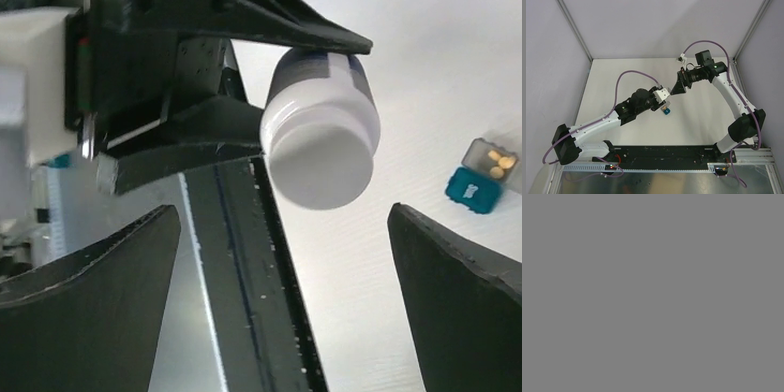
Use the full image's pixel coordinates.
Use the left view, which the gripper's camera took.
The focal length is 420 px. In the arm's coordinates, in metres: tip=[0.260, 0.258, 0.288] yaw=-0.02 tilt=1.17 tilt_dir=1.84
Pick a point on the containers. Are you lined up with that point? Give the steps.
Containers: at (480, 180)
Spot straight below the gripper: (306, 216)
Gap right in the picture: about 0.021 m
Gap up in the picture: about 0.041 m
Picture right, in the arm's axes = (cos(yaw), sin(yaw)) = (cos(-0.02), sin(-0.02)) = (1.000, -0.020)
Picture up, in the arm's axes = (-sin(yaw), cos(yaw)) = (0.020, 1.000)
Move = gap right * picture right + gap up * picture up = 0.021 * (1.000, -0.020) + 0.041 * (0.020, 1.000) = (0.022, 0.041) m
New position = tip + move = (0.260, 0.258) + (0.022, 0.041) = (0.282, 0.299) m
Distance to move = sqrt(0.022^2 + 0.041^2) = 0.047 m
Lined up (within 0.02 m)? 0.047 >= 0.02, so no
